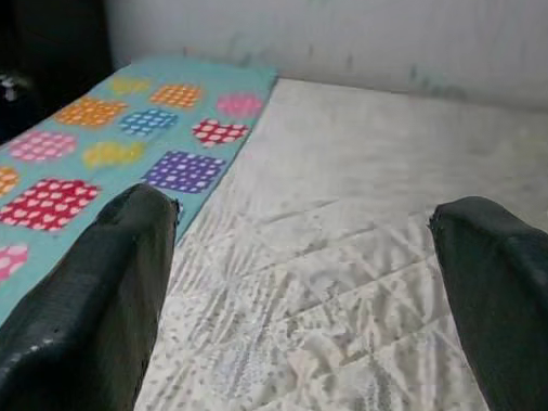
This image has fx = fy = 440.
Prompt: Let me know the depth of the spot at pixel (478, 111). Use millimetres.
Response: 1151 millimetres

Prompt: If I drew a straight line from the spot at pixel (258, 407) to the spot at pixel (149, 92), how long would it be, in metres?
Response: 0.879 metres

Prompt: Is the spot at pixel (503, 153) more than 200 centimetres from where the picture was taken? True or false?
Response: false

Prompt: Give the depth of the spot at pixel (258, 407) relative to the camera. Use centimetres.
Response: 47.2 centimetres

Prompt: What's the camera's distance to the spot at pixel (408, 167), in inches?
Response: 35.3 inches

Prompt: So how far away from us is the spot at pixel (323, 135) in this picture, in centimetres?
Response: 99.9 centimetres

